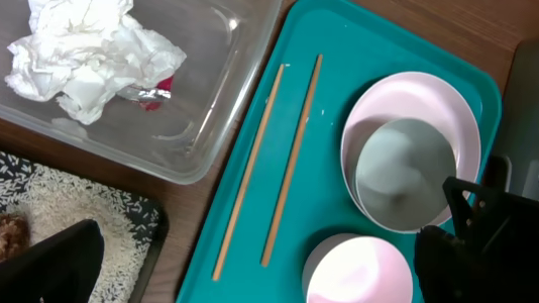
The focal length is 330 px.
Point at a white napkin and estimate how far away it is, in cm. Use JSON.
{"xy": [90, 54], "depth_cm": 26.8}
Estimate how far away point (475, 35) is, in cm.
42.3
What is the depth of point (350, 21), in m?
0.38
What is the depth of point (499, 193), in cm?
27.3
